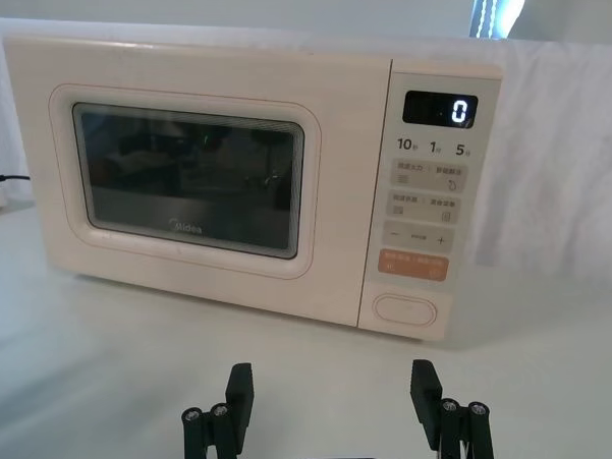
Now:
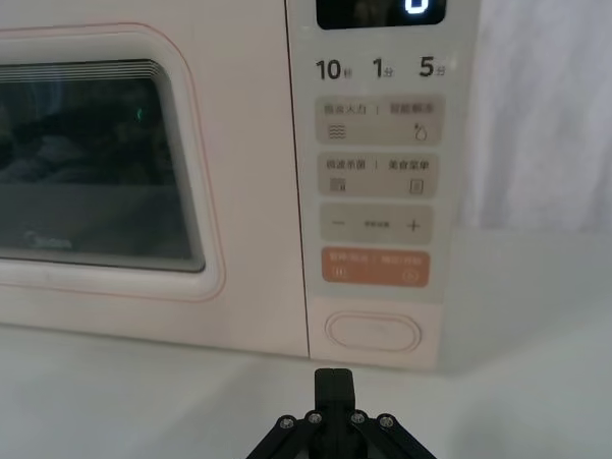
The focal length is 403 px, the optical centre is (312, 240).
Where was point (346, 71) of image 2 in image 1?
[414, 146]
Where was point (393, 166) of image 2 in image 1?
[433, 203]
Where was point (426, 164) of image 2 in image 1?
[453, 203]
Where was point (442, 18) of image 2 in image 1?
[471, 126]
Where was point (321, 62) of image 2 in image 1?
[400, 139]
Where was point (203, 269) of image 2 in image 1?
[294, 257]
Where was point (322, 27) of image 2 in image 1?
[404, 121]
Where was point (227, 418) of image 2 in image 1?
[301, 358]
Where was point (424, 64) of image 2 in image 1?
[458, 148]
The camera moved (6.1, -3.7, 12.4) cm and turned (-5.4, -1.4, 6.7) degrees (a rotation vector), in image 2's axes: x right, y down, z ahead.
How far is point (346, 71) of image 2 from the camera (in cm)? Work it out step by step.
Same point in image 1: (414, 146)
Lens distortion: small
Without the rotation = (414, 146) rotated by (5.4, 1.4, -6.7) degrees = (413, 92)
Shift in x = 413 - 346 = 67 px
Pixels from centre = 413 - 312 = 101 px
Depth = (focal length * move right - pixels from centre * move ahead) / shift = (403 * 6.1 - 101 * 12.4) / 67 = (2458.3 - 1252.4) / 67 = 1205.9 / 67 = 18.0 cm
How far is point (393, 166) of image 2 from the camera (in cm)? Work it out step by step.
Same point in image 1: (433, 203)
Lens distortion: small
Without the rotation = (433, 203) rotated by (5.4, 1.4, -6.7) degrees = (438, 149)
Shift in x = 438 - 393 = 45 px
Pixels from centre = 438 - 312 = 126 px
Depth = (focal length * move right - pixels from centre * move ahead) / shift = (403 * 6.1 - 126 * 12.4) / 45 = (2458.3 - 1562.4) / 45 = 895.9 / 45 = 19.9 cm
